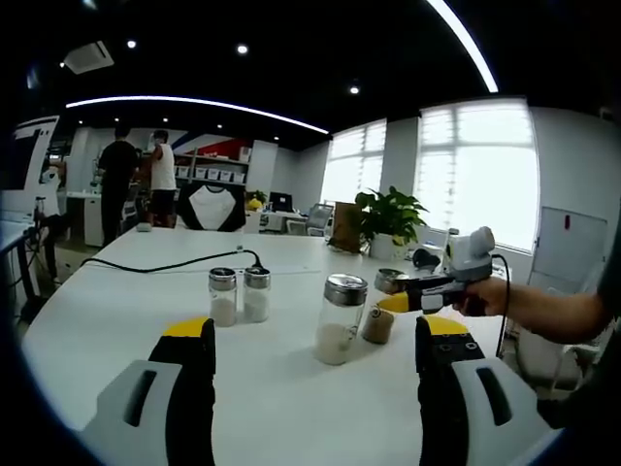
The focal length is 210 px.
When point (411, 298) and point (236, 142) are compared by distance to the camera, the closer is point (411, 298).
Behind point (259, 357), at a greater camera distance, sits point (440, 216), by 193.5cm.
The camera's distance to point (197, 179) comes out to 397.3cm.
From point (236, 142) to point (411, 298) it is 540.4cm.
